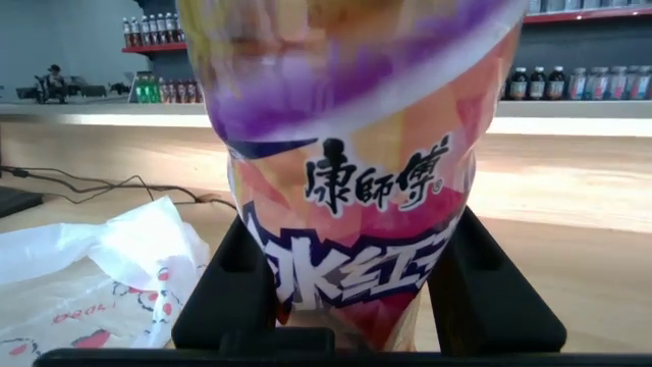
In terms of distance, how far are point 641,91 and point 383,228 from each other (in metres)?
2.053

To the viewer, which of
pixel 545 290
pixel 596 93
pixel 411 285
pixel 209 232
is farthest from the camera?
pixel 596 93

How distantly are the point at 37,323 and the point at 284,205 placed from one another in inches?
17.55

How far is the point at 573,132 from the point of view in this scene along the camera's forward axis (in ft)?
1.228

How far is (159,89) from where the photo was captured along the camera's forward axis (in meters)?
2.179

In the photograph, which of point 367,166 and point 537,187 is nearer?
point 367,166

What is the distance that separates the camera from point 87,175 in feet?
2.719

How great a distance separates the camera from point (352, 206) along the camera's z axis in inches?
2.49

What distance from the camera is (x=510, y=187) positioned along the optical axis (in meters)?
0.504

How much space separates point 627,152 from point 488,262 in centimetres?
51.2

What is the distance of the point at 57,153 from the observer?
0.833 metres

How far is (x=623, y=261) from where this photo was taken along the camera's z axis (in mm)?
412

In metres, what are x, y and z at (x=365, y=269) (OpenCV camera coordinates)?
(0.009, 0.018, 0.073)

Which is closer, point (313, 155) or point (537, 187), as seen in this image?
point (313, 155)

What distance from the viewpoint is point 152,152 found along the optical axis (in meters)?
0.728

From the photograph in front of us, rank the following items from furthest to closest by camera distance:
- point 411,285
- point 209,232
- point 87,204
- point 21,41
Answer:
point 21,41
point 87,204
point 209,232
point 411,285

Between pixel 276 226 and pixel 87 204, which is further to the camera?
pixel 87 204

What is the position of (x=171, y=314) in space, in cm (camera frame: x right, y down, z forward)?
(-14.1, 11.8, 31.1)

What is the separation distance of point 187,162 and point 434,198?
714 mm

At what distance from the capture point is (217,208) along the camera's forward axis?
62.9 centimetres

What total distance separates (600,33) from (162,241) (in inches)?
83.40

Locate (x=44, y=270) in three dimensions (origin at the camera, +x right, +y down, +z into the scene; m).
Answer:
(-0.354, 0.105, 0.422)

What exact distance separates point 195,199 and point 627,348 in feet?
2.166
